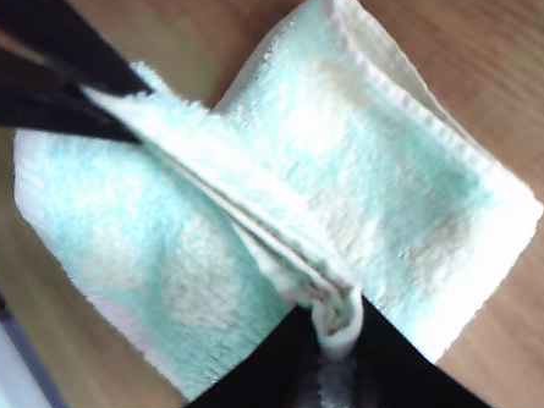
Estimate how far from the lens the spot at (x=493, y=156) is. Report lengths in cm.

The camera is 17.5cm from the spot at (x=493, y=156).

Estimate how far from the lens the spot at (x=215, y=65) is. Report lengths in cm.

The camera is 22.6cm from the spot at (x=215, y=65).

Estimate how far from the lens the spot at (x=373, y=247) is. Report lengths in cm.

The camera is 18.2cm from the spot at (x=373, y=247).

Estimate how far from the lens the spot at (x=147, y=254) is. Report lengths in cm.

The camera is 16.7cm from the spot at (x=147, y=254).

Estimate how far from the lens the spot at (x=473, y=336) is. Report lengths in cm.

The camera is 17.9cm from the spot at (x=473, y=336).

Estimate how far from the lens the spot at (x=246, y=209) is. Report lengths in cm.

The camera is 13.3cm from the spot at (x=246, y=209).

